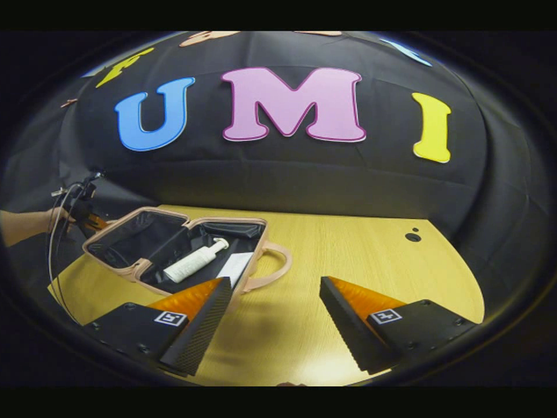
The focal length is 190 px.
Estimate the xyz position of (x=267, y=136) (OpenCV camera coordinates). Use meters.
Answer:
(-0.027, -0.219, 0.453)

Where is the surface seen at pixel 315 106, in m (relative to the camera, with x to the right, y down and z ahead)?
(0.097, -0.294, 0.393)

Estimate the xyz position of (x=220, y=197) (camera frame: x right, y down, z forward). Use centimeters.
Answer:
(-20.1, -4.6, 61.8)

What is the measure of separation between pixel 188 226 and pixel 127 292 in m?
0.278

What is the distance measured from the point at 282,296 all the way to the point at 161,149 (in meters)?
0.599

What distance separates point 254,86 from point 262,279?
1.736ft

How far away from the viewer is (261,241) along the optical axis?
1.333 ft

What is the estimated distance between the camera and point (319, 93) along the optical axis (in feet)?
1.231

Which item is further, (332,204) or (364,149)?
(332,204)

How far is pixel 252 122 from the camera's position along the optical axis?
1.421 ft

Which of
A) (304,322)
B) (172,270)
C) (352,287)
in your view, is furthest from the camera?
(172,270)

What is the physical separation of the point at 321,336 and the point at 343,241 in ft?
1.007

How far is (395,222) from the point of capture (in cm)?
55.5

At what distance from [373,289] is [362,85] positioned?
1.862ft

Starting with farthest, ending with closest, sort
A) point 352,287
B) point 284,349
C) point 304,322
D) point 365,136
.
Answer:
point 365,136, point 304,322, point 284,349, point 352,287

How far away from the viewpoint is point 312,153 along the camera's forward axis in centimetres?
46.9

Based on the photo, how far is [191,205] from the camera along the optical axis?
2.253 ft

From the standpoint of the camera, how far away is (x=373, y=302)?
0.301 feet

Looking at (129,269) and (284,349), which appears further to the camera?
(129,269)

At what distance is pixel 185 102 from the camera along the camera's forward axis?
0.402m

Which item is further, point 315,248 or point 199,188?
point 199,188

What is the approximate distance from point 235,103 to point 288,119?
0.497ft

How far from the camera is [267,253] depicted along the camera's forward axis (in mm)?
444
